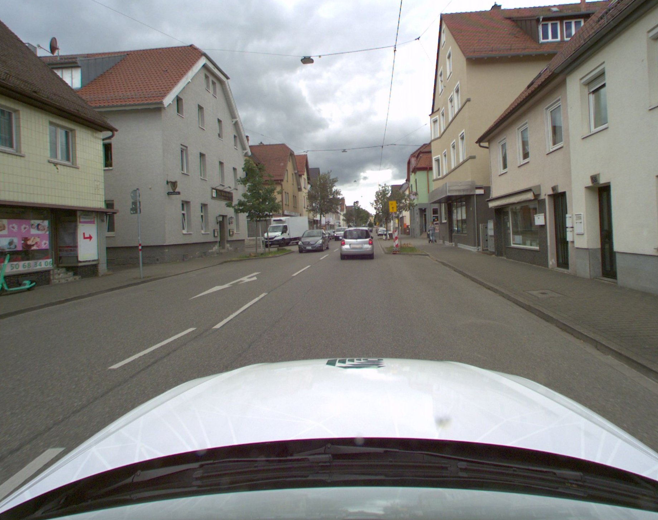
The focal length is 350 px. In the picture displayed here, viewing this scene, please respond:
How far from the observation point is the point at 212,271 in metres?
14.3

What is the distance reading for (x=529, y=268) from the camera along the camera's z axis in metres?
10.2

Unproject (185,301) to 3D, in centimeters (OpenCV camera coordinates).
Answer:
(-316, 87, 807)

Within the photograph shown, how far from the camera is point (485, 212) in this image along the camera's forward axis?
17.6 m

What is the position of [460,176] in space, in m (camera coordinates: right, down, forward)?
(7.73, -4.81, 19.55)

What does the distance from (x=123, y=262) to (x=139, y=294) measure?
10377 millimetres

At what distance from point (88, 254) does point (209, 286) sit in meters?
6.70

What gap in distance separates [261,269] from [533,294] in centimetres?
991

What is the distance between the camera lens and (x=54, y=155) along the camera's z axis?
41.1 ft

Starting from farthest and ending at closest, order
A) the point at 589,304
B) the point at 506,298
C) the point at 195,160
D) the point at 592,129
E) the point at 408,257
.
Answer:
the point at 195,160
the point at 408,257
the point at 592,129
the point at 506,298
the point at 589,304

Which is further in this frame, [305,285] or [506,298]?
[305,285]

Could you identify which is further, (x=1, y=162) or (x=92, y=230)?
(x=92, y=230)

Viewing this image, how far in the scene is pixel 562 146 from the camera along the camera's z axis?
8.81m

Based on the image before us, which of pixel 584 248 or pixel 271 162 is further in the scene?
pixel 271 162

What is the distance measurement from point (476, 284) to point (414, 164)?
35.4 m

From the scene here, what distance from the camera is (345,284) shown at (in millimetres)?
9317

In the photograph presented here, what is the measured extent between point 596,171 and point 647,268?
2444 mm

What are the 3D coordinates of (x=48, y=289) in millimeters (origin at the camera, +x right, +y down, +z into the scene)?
(-8048, 793, 10734)

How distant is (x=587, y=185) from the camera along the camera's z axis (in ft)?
25.5

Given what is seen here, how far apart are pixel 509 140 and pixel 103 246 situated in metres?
16.2

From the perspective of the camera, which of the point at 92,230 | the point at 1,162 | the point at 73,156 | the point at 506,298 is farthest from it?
the point at 92,230

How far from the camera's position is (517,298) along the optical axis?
674 centimetres

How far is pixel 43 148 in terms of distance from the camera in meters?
11.7
